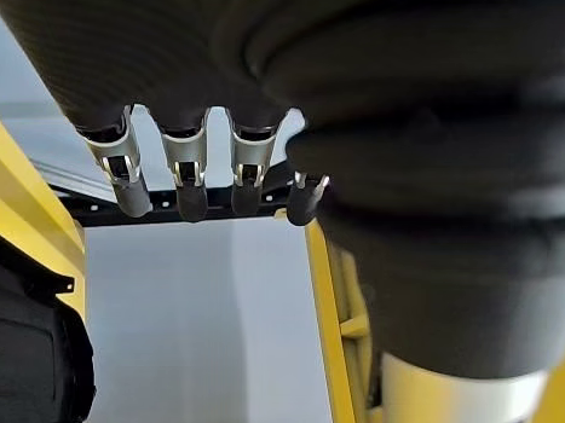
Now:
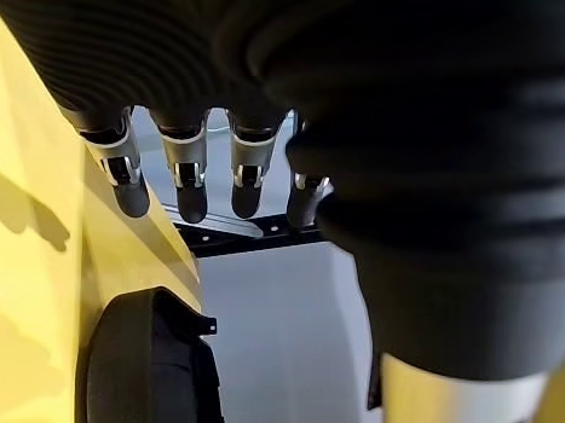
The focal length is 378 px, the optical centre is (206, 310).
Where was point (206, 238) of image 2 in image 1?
[94, 208]
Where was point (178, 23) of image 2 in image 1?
on the gripper
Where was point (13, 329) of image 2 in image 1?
out of view
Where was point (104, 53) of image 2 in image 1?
on the gripper
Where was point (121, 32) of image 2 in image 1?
on the gripper
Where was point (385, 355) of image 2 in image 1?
on the gripper
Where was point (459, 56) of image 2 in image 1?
on the gripper
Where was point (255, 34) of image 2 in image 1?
on the gripper
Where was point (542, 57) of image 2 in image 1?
on the gripper
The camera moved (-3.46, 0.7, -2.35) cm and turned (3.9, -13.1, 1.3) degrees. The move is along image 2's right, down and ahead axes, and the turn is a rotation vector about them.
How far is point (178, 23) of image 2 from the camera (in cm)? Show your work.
In image 1: it moves with the camera, so can't triangulate
Depth by eye ≈ 6.7 cm
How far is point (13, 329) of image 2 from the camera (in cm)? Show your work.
In image 1: out of view, so can't triangulate
Depth by eye ≈ 19.9 cm
